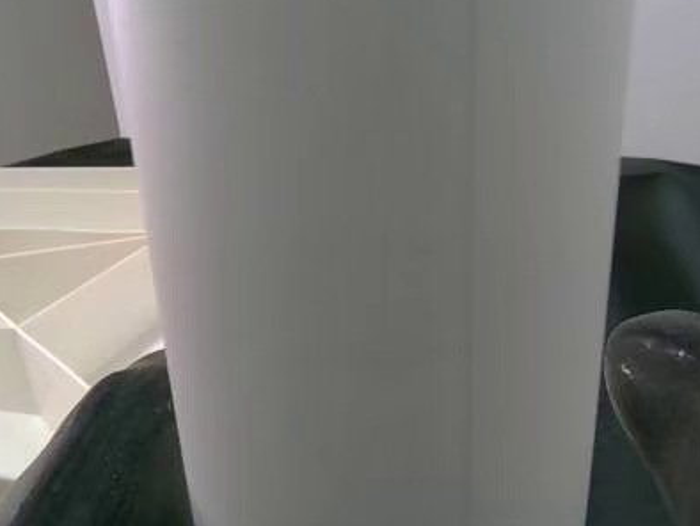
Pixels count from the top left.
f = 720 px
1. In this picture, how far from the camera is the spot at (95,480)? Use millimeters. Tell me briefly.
I'd estimate 61 mm.
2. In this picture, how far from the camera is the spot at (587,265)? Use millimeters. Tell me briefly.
I'd estimate 58 mm.
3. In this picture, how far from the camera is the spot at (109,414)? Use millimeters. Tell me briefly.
I'd estimate 67 mm.
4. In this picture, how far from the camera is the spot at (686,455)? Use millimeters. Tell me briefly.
I'd estimate 77 mm.
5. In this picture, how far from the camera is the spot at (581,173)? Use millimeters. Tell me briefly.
I'd estimate 56 mm.
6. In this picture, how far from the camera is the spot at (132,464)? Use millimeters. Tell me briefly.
I'd estimate 62 mm.
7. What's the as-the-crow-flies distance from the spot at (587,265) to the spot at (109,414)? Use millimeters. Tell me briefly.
I get 45 mm.
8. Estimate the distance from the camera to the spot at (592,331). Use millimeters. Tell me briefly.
Roughly 59 mm from the viewpoint.
